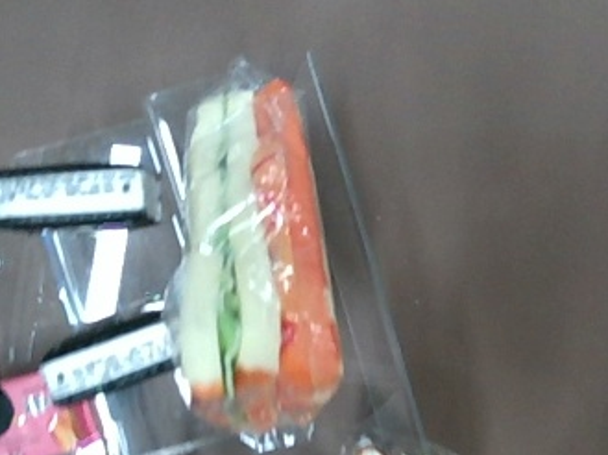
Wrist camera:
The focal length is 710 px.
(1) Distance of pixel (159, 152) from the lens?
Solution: about 45.8 cm
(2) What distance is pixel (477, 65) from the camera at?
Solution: about 47.2 cm
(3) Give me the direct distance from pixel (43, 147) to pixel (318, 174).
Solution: about 17.7 cm
